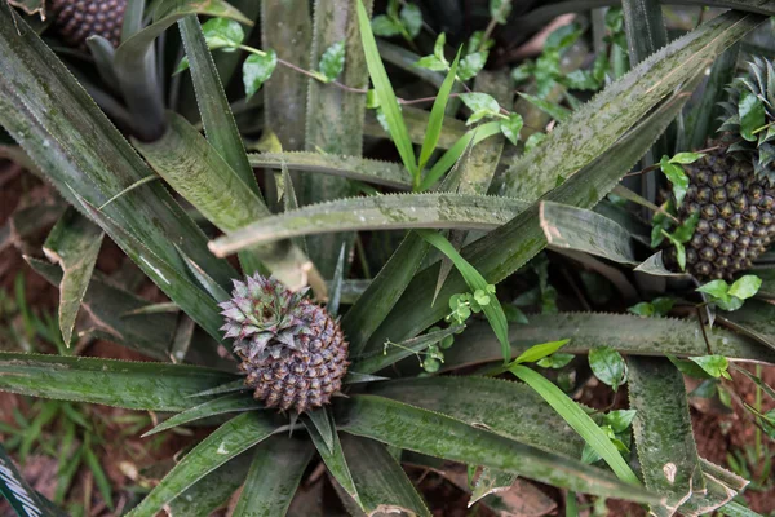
depth of the long green leaf at <521, 232>
No need to be exact. Tell me briefly.
=> Around 91 centimetres.
Straight-line distance, the pineapple crown at <265, 318> to pixel <282, 263>? No need to be exact. Tell me briefly.
=> Straight line: 18 centimetres.
Determine the distance from pixel <549, 153> to the unripe pineapple fruit at <284, 344>. No need to be exact. Tell me briefly.
=> Around 31 centimetres, point to point.
Pixel <282, 263> — depth? No need to be exact. Answer in a sentence.
=> That's 76 centimetres.
Looking at this photo, what's the depth of pixel <590, 193>? No need to be exact. Tell me briefly.
=> About 94 centimetres.
Quick one: depth of the pineapple crown at <265, 318>? No need to be exact. Tell me briefly.
=> About 93 centimetres.
From where this photo was taken, how far away is the unripe pineapple fruit at <284, 344>? No need to be exact. Tell me briefly.
=> Estimated at 94 centimetres.
